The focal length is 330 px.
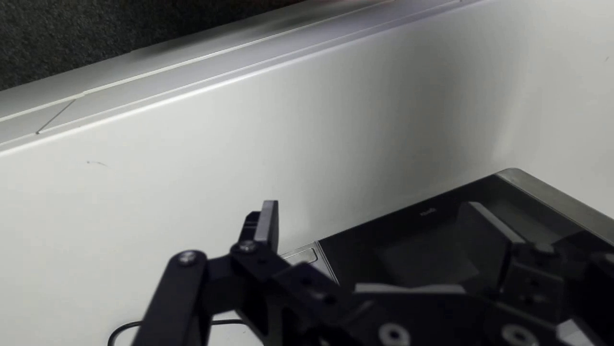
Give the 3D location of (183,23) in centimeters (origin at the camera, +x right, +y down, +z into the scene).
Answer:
(-40.3, -50.5, 111.5)

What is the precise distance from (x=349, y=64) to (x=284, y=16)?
0.515m

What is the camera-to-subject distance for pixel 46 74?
107.9 cm

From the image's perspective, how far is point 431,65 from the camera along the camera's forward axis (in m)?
0.438

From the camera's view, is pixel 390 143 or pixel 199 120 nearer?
pixel 199 120

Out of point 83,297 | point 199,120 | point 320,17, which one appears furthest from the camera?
point 320,17

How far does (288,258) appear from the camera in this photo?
48.9 centimetres

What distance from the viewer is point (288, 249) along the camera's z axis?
20.43 inches

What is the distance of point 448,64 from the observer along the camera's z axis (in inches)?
17.48

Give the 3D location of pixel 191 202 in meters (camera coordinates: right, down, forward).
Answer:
(-0.147, 0.040, 0.435)

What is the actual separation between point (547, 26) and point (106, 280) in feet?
2.320

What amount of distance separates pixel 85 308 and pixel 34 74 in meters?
0.970

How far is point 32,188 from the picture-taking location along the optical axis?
372mm

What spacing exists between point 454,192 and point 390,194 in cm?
11.1

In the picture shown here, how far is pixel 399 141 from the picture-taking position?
1.577 feet

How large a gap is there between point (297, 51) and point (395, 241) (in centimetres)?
29.6

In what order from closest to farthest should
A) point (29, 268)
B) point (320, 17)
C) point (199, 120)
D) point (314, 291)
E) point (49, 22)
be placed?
point (314, 291), point (199, 120), point (29, 268), point (320, 17), point (49, 22)

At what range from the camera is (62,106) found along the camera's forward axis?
0.499 m

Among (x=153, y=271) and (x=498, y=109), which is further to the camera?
(x=498, y=109)

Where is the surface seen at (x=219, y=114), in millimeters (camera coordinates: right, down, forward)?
(-98, -70, 392)

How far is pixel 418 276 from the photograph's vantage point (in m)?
0.418

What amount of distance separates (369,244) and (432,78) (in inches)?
9.78

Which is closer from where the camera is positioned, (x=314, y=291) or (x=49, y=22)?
(x=314, y=291)
